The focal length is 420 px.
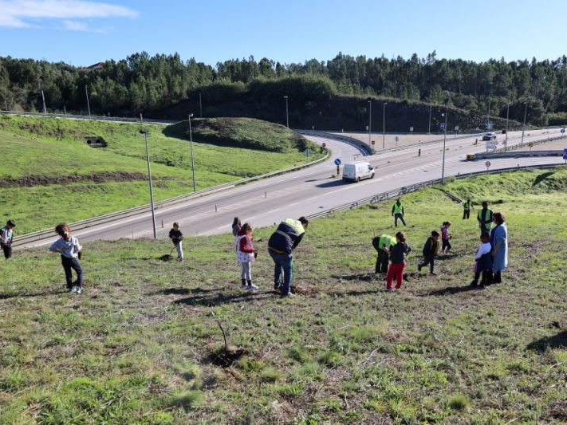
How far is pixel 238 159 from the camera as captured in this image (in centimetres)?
6385

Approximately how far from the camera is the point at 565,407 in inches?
243

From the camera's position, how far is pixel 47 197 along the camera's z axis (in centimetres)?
4001

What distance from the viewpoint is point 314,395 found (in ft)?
21.0

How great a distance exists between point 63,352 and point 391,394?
18.7 feet

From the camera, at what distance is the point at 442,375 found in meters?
7.04

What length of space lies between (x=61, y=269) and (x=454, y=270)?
43.8 ft

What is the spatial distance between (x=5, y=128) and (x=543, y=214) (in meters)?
71.5

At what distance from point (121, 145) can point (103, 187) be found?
88.9ft

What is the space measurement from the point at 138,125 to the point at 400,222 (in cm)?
6534

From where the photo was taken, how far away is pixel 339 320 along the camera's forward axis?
945 cm

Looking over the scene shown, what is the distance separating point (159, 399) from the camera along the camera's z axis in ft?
20.1

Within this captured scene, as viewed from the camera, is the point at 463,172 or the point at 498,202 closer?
the point at 498,202

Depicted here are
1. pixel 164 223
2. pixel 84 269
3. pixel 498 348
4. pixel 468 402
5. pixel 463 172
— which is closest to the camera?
pixel 468 402

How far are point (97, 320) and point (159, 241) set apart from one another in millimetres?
16189

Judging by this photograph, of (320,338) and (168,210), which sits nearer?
(320,338)

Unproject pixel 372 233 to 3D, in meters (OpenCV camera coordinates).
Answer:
(5.04, 1.18, 23.87)

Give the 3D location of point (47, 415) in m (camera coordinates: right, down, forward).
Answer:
(-3.16, 2.71, 5.62)

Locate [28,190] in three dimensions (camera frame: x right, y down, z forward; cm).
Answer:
(-2480, -217, 4087)

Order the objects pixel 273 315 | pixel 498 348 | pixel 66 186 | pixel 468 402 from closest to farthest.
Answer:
pixel 468 402 → pixel 498 348 → pixel 273 315 → pixel 66 186

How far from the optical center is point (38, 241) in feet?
101

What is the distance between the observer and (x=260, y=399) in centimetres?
627

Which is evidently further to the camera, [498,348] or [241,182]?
[241,182]
